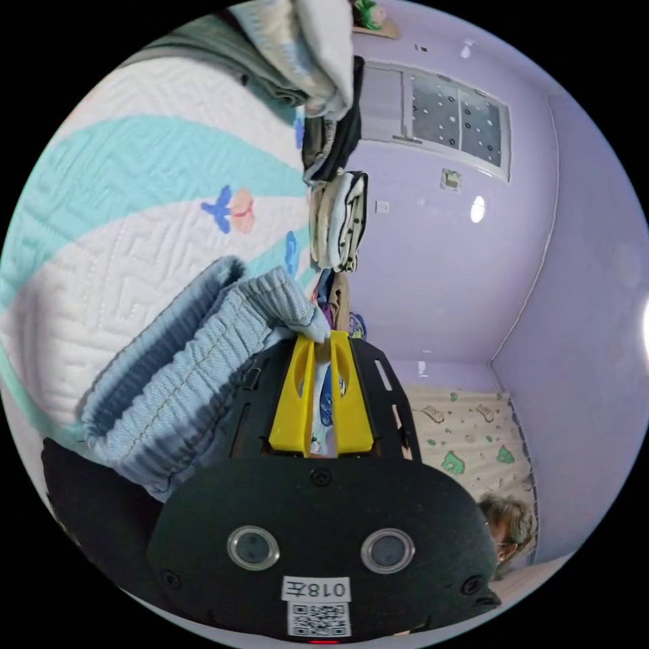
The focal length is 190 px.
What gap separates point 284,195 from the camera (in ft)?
1.043

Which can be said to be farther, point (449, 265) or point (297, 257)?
point (449, 265)

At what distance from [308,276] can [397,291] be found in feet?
4.990

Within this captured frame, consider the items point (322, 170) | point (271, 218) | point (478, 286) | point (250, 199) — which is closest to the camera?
point (250, 199)

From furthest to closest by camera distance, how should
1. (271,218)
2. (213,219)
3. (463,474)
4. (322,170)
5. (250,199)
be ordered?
(463,474) → (322,170) → (271,218) → (250,199) → (213,219)

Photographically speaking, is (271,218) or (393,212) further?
(393,212)

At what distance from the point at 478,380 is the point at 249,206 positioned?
301.4cm

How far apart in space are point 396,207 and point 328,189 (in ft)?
4.239

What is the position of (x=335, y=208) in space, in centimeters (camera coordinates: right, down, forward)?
(3.0, -38.8, 53.8)

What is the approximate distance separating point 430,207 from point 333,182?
143.3cm

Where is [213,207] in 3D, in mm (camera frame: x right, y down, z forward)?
(-106, -114, 137)

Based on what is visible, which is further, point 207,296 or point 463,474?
point 463,474

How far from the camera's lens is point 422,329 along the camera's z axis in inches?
85.72

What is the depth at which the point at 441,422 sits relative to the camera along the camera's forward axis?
5.380ft

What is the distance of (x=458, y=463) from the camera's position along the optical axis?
1277 mm

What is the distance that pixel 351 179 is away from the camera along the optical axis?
0.476m

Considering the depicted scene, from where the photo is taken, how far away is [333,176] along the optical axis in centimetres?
46.3

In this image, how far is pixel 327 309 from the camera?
79.2 cm

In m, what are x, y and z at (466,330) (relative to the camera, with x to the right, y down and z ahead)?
(1.811, 0.008, 2.057)

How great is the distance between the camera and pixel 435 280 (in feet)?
5.870

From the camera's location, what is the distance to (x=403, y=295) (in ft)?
6.439

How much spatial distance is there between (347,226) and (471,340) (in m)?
2.481

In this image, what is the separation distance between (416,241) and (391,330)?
110.4 centimetres
